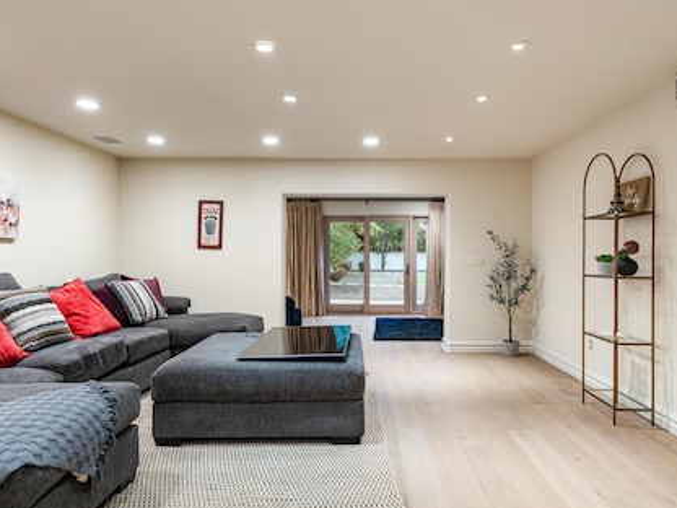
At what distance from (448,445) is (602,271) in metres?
1.82

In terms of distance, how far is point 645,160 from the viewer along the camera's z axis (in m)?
3.35

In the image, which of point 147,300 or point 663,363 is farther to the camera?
point 147,300

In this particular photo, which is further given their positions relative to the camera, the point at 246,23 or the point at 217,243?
the point at 217,243

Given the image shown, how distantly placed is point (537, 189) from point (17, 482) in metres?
5.45

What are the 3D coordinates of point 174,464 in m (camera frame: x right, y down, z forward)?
(-0.89, 1.15, 2.62)

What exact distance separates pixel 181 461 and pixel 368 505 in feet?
3.71

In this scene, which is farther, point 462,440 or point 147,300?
point 147,300

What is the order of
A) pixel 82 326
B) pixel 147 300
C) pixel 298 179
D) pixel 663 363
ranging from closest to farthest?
pixel 663 363, pixel 82 326, pixel 147 300, pixel 298 179

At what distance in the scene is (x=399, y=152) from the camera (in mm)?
5387

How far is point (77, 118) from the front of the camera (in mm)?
4292

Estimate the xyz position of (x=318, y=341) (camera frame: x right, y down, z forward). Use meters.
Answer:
(-0.14, 0.66, 3.57)

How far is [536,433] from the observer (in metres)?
3.02

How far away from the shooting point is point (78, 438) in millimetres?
1883

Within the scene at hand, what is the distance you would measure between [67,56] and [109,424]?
2.23 m

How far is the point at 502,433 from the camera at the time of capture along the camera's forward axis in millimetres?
3035

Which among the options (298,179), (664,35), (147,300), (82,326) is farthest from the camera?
(298,179)

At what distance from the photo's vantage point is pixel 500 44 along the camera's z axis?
2.63 metres

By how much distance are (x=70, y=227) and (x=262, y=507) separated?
4.08 metres

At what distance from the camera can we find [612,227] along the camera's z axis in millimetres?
3825

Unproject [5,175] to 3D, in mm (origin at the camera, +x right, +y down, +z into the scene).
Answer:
(-2836, -675, 4181)

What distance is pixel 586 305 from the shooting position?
4.25 meters

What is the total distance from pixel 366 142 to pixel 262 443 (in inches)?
127
